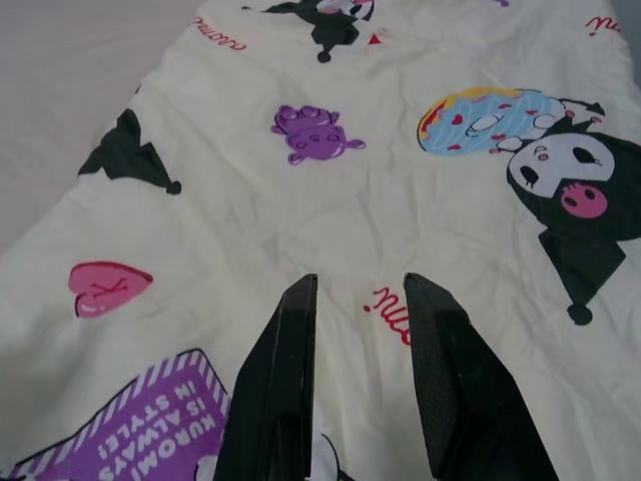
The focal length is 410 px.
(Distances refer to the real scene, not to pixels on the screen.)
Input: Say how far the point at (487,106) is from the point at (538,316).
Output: Best guess: 22.1 cm.
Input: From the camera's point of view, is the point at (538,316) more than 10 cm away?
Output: yes
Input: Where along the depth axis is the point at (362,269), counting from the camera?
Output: That's 32.4 cm.
